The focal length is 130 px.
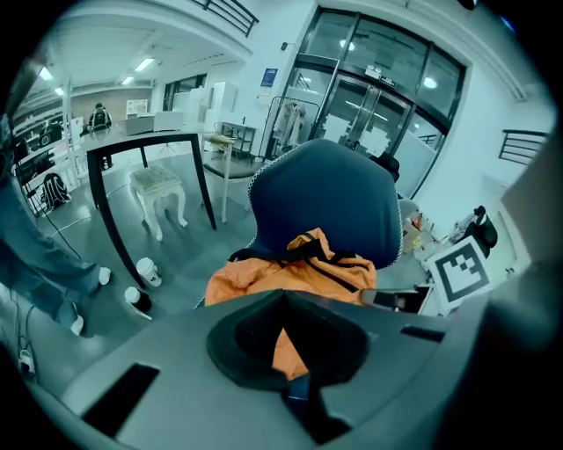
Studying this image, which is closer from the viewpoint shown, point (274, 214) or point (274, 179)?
point (274, 179)

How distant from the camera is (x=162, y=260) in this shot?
0.688 metres

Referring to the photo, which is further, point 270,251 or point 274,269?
point 270,251

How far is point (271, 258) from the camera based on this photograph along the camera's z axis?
384 mm

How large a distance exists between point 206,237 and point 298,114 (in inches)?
102.18

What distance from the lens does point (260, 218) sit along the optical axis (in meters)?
0.412

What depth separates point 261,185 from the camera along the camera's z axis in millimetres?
337

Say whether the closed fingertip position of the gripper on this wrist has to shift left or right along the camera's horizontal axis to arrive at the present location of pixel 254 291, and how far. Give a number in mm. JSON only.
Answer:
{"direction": "left", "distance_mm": 70}

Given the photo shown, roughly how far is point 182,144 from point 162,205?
272.9 cm

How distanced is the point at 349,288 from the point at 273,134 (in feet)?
11.189

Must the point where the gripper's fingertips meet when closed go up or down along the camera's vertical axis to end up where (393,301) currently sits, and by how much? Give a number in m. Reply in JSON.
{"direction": "down", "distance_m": 0.044}

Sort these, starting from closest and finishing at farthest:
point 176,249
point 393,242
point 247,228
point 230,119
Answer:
point 393,242 → point 176,249 → point 247,228 → point 230,119

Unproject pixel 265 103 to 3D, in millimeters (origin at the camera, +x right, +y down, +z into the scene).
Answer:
(-333, -2637, 2256)

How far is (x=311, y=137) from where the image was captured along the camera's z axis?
96.19 inches

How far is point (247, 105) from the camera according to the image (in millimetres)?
2387

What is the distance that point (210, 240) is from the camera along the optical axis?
951 mm

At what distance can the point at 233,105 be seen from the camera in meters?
2.495

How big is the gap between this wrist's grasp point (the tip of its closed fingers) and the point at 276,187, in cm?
28.6

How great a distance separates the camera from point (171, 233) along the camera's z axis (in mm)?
865

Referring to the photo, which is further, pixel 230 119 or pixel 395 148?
pixel 230 119

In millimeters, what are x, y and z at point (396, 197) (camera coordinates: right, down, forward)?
(331, -81, 307)

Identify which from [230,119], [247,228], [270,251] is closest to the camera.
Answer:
[270,251]

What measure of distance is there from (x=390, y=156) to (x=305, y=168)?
191.9cm

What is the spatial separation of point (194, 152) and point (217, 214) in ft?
2.155

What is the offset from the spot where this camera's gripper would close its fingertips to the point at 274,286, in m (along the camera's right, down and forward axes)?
(-0.024, 0.097, 0.197)

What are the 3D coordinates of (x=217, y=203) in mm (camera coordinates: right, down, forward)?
(-670, -235, 1329)

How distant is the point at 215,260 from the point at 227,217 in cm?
48.7
